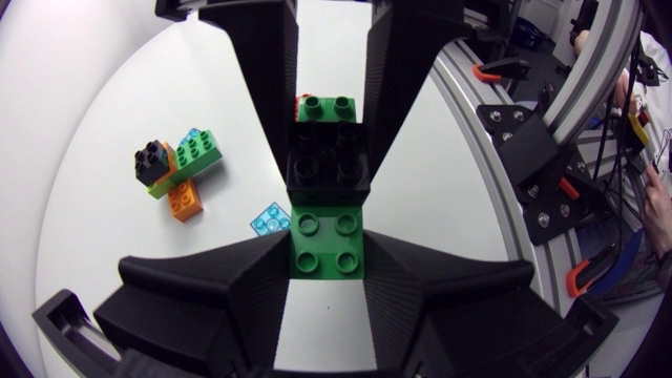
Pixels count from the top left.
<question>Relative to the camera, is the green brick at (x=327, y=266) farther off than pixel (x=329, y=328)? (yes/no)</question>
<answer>no</answer>
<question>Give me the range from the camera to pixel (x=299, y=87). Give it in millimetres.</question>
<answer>314 mm from the camera.</answer>
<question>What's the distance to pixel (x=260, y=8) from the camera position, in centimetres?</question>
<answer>I'd estimate 6.1 cm.</answer>
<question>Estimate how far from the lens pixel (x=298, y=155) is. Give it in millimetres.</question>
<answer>Close to 101 mm.</answer>
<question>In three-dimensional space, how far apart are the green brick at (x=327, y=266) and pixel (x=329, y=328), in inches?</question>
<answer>I get 4.2 in.</answer>
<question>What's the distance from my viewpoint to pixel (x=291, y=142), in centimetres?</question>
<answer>I'd say 10.3 cm.</answer>
